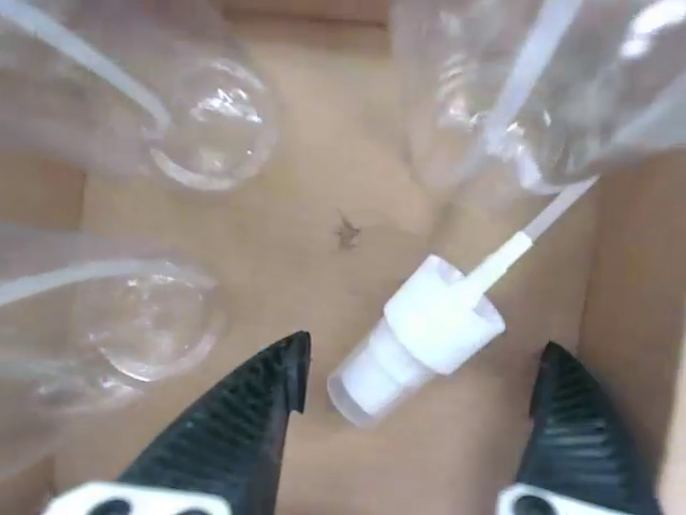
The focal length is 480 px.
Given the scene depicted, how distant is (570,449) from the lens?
0.279 ft

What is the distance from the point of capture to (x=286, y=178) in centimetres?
13.4

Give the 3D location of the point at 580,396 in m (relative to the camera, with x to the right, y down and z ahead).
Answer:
(0.045, 0.028, 0.098)

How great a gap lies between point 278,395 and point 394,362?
30 millimetres

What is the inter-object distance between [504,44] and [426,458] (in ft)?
0.36

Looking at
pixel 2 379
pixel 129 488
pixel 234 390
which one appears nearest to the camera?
pixel 129 488

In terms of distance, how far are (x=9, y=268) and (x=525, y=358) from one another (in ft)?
0.44

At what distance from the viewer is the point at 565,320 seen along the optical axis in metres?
0.13

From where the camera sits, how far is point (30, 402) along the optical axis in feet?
0.44

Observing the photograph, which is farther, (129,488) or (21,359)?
(21,359)

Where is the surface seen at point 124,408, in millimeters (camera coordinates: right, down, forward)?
(-67, 43, 140)

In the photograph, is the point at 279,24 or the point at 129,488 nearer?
the point at 129,488

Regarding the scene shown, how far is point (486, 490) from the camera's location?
0.422 ft

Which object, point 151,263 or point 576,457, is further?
point 151,263

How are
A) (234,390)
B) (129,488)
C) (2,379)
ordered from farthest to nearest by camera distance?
(2,379) → (234,390) → (129,488)

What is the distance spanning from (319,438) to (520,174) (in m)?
0.09

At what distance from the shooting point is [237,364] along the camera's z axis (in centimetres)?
13.6

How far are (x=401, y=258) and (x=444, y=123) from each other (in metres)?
0.04

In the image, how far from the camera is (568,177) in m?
0.12

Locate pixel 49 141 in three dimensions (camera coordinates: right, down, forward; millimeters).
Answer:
(-82, -31, 130)

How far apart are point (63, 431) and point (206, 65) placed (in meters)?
0.11

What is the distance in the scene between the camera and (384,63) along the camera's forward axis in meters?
0.13

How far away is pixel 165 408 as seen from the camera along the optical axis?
0.14m
